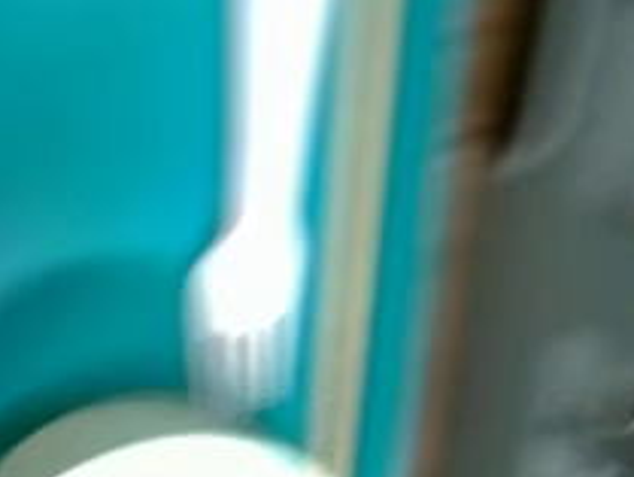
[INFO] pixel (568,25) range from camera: 10.2 inches.
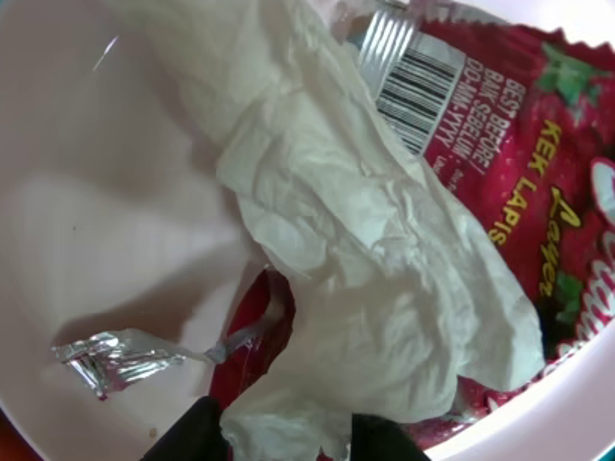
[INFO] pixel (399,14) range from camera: 3.9 inches.
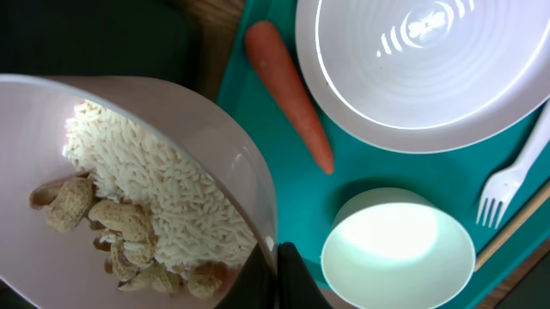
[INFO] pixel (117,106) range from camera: 2.7 inches.
